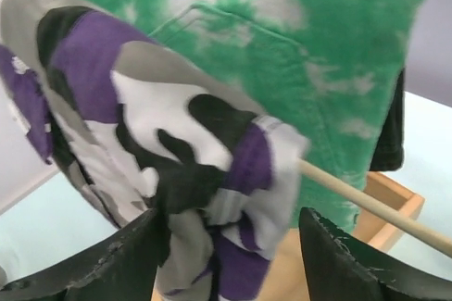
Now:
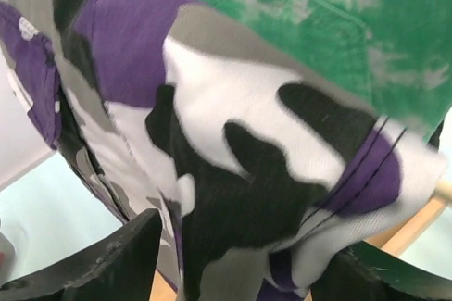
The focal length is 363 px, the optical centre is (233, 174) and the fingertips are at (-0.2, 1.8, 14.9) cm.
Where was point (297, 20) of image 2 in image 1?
[242, 44]
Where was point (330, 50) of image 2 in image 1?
[273, 67]
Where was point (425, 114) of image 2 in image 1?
[363, 116]
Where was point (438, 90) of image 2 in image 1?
[370, 94]
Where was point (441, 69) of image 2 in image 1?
[367, 76]
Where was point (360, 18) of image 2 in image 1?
[294, 38]
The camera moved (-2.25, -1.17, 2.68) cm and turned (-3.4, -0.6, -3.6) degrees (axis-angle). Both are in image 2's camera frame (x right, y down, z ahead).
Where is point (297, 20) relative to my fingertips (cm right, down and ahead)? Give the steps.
Same point in image 1: (242, 44)
Lens distortion: small
Without the rotation = (242, 44) rotated by (3.4, 0.6, 3.6) degrees = (255, 20)
Parallax in x = 255 - 297 = -42 px
Pixels from centre = 255 - 233 = 22 px
Depth = (focal length * move right - pixels from centre * move ahead) / parallax = (363 * (-2.25) - 22 * 2.68) / (-42) = (-816.75 - 58.96) / (-42) = -875.71 / (-42) = 20.9 cm
Right of the camera = (x - centre x) * depth / focal length = (297 - 233) * 20.9 / 363 = 3.7 cm
Down from the camera = (y - centre y) * depth / focal length = (20 - 174) * 20.9 / 363 = -8.9 cm
From the fingertips = (right, down, depth) - fingertips = (3.7, -8.9, 20.9) - (-0.2, 1.8, 14.9) = (3.9, -10.7, 6.0) cm
Between the fingers? no
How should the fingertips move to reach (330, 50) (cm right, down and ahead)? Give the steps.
Same point in image 1: (273, 67)
Lens distortion: small
Without the rotation = (273, 67) rotated by (3.4, 0.6, 3.6) degrees = (285, 46)
Parallax in x = 285 - 330 = -45 px
Pixels from centre = 285 - 233 = 52 px
Depth = (focal length * move right - pixels from centre * move ahead) / parallax = (363 * (-2.25) - 52 * 2.68) / (-45) = (-816.75 - 139.36) / (-45) = -956.11 / (-45) = 21.2 cm
Right of the camera = (x - centre x) * depth / focal length = (330 - 233) * 21.2 / 363 = 5.7 cm
Down from the camera = (y - centre y) * depth / focal length = (50 - 174) * 21.2 / 363 = -7.2 cm
From the fingertips = (right, down, depth) - fingertips = (5.7, -7.2, 21.2) - (-0.2, 1.8, 14.9) = (5.9, -9.0, 6.3) cm
Between the fingers? no
